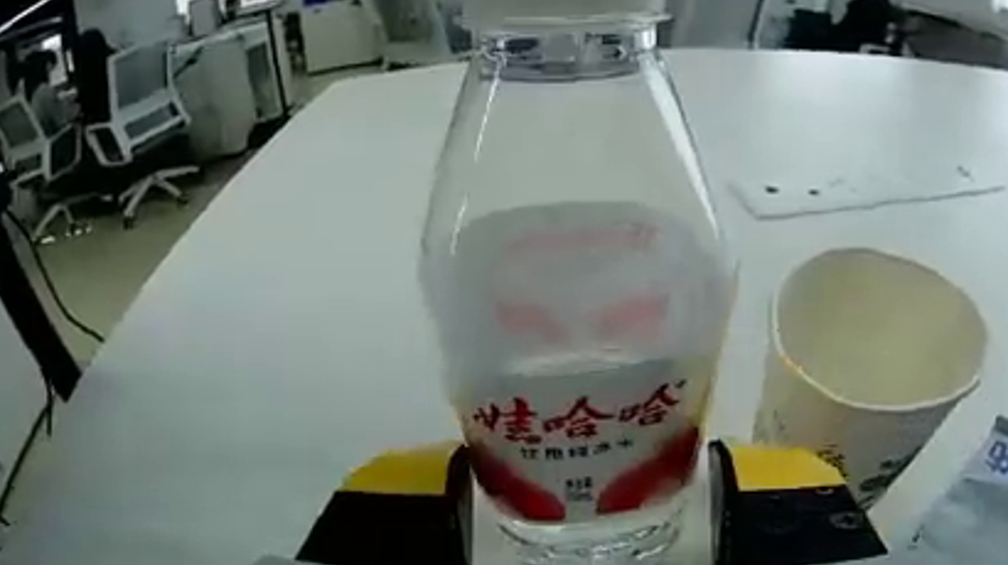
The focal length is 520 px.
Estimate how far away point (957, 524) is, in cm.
13.1
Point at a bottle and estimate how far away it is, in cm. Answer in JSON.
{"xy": [576, 261], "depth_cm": 7.1}
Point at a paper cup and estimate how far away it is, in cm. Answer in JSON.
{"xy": [876, 340], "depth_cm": 15.1}
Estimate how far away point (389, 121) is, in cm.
56.7
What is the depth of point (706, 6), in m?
1.57
